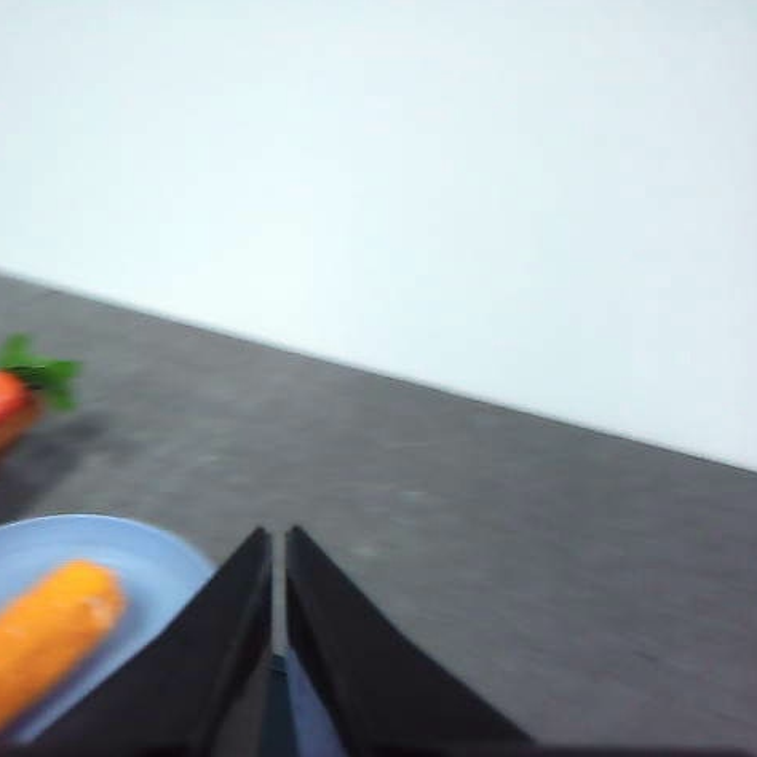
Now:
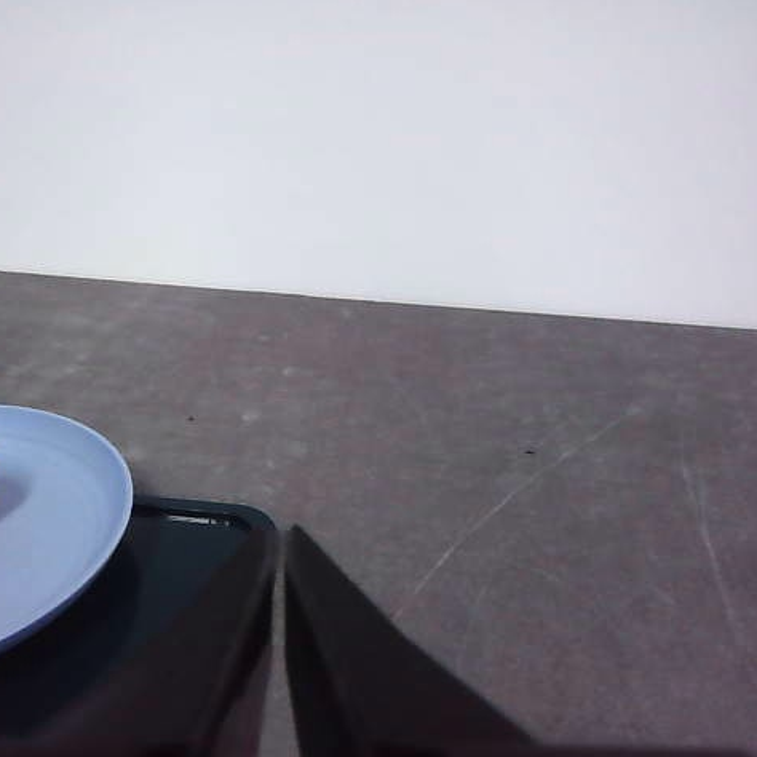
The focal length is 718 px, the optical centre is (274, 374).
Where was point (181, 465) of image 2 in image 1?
hidden
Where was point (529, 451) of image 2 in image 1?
[646, 655]
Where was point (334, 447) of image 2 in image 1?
[441, 611]
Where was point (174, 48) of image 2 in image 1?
[354, 143]
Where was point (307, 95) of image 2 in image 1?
[480, 204]
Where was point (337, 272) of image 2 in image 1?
[483, 375]
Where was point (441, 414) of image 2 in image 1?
[561, 585]
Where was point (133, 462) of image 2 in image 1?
hidden
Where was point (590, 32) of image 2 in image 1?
out of view
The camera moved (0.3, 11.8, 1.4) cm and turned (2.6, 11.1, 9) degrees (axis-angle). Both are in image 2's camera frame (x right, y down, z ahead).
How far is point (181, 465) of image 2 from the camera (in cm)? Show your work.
In image 1: hidden, so can't triangulate
Depth ≈ 44.3 cm
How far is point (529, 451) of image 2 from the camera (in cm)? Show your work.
In image 1: (646, 655)
Lens distortion: small
With the camera's turn undone = (646, 655) rotated by (-2.6, -11.1, -9) degrees = (527, 621)
Parallax in y = 621 - 451 = 170 px
Pixels from centre = 621 - 374 = 247 px
Depth = (focal length · move down - pixels from centre · move ahead) / parallax = (718 · 11.8 - 247 · 1.4) / 170 = (8472.4 - 345.8) / 170 = 8126.6 / 170 = 47.8 cm
